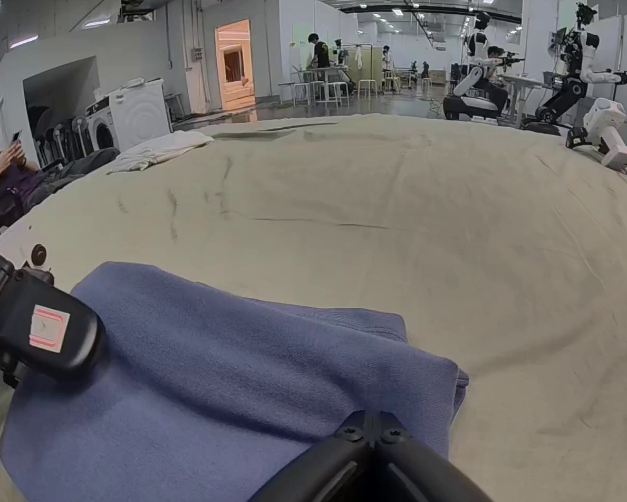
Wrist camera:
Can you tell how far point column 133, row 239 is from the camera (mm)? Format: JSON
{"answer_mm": 318}
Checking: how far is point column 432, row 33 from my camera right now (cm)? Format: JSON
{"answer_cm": 486.7}
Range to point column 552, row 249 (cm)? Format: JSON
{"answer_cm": 21.2}
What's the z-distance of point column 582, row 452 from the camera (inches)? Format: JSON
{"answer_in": 3.0}
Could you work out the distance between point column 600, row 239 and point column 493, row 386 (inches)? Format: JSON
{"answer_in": 9.8}
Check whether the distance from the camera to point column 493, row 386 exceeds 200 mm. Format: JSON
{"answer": false}
